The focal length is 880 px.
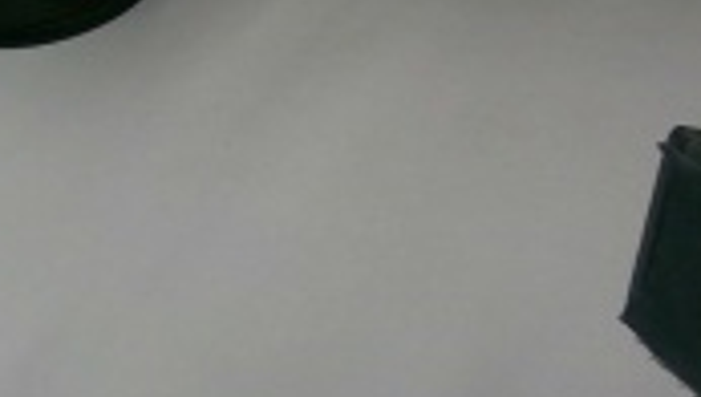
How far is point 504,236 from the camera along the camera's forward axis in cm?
21.0

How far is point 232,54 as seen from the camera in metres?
0.27

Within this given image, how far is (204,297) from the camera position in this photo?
0.20m

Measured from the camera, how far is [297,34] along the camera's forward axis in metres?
0.28

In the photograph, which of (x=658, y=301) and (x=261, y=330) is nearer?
(x=658, y=301)

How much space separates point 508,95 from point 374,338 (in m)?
0.09

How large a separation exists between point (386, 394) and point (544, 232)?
5.8cm

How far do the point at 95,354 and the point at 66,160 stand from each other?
7.2cm

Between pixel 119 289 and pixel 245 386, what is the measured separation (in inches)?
1.63

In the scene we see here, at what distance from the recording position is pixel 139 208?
0.719 ft

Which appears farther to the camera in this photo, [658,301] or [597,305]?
[597,305]

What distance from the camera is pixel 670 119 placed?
0.24 meters

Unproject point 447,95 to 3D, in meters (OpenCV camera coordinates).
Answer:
(0.025, -0.028, 0.252)

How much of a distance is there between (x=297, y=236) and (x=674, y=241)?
13.1 centimetres

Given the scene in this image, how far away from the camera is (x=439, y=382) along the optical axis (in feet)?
0.59

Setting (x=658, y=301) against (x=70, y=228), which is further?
(x=70, y=228)

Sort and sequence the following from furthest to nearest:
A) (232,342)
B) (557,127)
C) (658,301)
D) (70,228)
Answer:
(557,127) > (70,228) > (232,342) > (658,301)

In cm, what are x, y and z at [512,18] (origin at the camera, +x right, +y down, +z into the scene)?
(4.7, -5.4, 28.0)

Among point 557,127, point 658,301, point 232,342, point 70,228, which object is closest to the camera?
point 658,301

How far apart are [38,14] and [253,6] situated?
2.82 inches

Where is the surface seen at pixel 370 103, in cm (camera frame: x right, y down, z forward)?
(0.4, -2.6, 25.0)

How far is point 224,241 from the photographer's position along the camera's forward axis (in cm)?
21.0

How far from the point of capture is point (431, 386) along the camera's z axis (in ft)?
0.59
